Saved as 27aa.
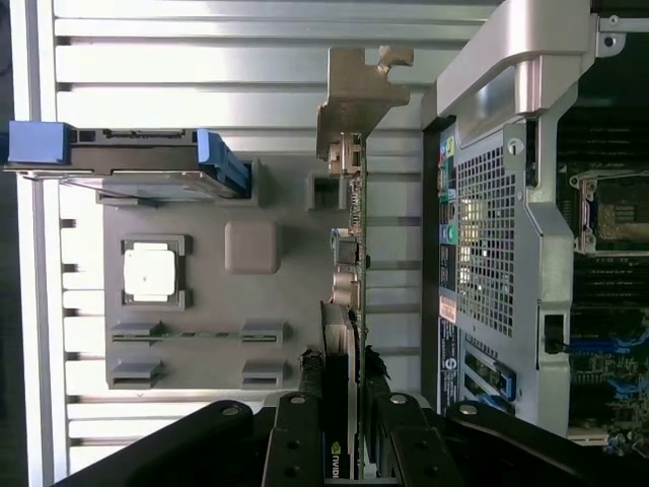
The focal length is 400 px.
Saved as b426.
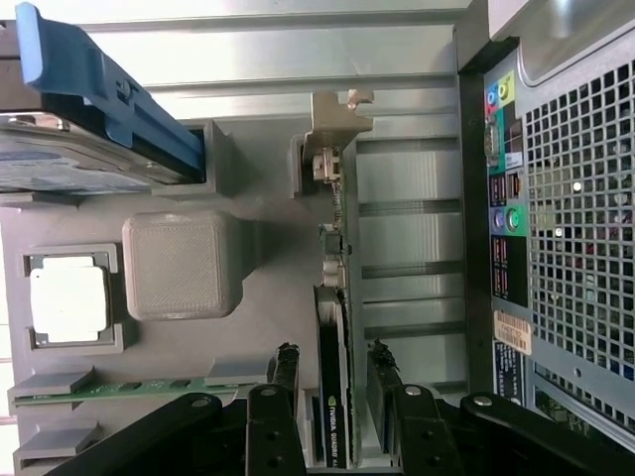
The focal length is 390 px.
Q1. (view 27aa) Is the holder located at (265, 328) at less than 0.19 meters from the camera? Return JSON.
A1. {"answer": false}

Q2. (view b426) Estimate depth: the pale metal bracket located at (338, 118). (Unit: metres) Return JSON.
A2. {"answer_m": 0.120}

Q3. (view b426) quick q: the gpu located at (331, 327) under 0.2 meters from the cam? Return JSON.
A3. {"answer": true}

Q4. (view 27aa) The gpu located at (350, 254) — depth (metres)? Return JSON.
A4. {"answer_m": 0.150}

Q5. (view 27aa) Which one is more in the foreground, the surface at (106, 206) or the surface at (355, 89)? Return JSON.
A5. {"answer": "surface at (355, 89)"}

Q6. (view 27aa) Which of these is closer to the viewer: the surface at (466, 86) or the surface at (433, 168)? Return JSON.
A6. {"answer": "surface at (466, 86)"}

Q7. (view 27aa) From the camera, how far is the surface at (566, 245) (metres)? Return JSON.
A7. {"answer_m": 0.195}

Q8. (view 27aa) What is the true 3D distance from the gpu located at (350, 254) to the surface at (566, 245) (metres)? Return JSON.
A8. {"answer_m": 0.119}

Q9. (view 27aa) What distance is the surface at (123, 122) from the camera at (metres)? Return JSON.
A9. {"answer_m": 0.354}

